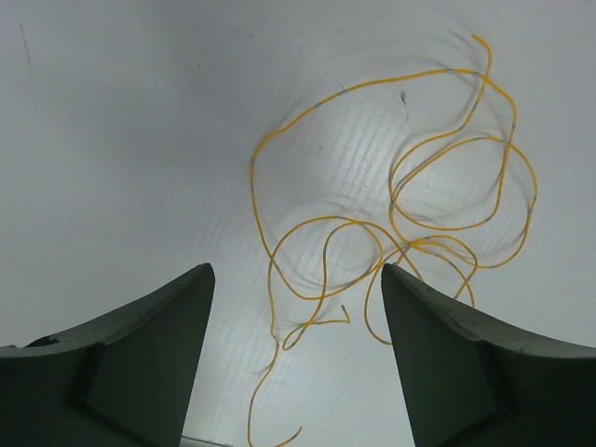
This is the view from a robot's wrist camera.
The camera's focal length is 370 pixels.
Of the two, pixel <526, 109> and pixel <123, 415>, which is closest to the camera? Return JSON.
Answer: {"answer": "pixel <123, 415>"}
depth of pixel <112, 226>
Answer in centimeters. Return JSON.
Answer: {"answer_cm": 20.5}
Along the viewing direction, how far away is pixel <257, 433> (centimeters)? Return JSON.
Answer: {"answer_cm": 27.5}
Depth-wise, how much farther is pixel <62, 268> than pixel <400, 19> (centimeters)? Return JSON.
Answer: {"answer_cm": 3.5}
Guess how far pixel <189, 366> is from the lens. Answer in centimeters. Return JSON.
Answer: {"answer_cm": 11.9}
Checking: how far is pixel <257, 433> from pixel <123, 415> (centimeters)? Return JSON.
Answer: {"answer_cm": 23.0}
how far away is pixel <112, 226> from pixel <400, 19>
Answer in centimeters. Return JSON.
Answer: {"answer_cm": 18.8}
